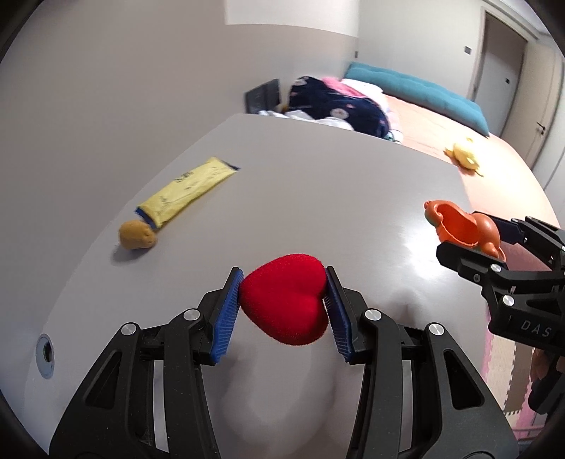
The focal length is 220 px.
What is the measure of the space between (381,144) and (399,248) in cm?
23.2

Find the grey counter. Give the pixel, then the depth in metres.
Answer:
(318, 184), 0.284 metres

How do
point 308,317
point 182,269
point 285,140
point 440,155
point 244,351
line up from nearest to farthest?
1. point 308,317
2. point 244,351
3. point 182,269
4. point 285,140
5. point 440,155

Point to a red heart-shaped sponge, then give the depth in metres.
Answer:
[286, 300], 0.098 metres

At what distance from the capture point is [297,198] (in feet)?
0.875

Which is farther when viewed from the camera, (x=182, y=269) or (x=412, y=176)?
(x=412, y=176)

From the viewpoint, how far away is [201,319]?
0.073 m

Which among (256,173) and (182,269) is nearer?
(182,269)

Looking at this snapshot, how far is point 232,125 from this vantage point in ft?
1.347

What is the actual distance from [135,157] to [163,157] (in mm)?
60

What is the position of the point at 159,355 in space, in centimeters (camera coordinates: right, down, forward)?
(-4.7, 4.8, 6.1)

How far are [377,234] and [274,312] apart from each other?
17.6 cm

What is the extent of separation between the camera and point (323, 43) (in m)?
0.803

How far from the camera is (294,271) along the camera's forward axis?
0.107m

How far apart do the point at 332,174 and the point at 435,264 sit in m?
0.182

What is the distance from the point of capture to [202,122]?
1.217 ft

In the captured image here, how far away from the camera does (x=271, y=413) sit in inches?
4.78

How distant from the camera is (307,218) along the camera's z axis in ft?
0.809

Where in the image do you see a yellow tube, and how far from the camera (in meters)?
(189, 191), 0.251 meters

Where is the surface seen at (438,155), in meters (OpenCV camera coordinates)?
(0.780, -0.354, 0.863)
